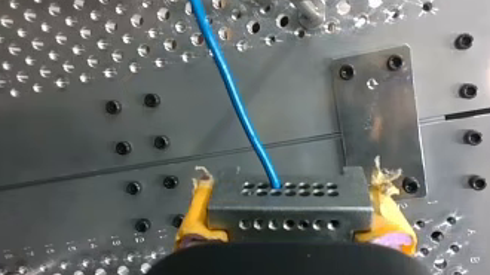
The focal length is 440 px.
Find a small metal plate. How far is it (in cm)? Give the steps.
Pixel: (373, 88)
Opposite edges: (341, 129), (417, 120)
Size in the image = sqrt((417 - 341)^2 + (129 - 120)^2) = 77 px
Physical size ≈ 4.9 cm
Distance = focal length * physical size / size in the image = 440 * 4.9 / 77 = 28.0 cm
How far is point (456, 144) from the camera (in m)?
0.294
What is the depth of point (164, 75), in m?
0.317
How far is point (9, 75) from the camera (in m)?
0.336
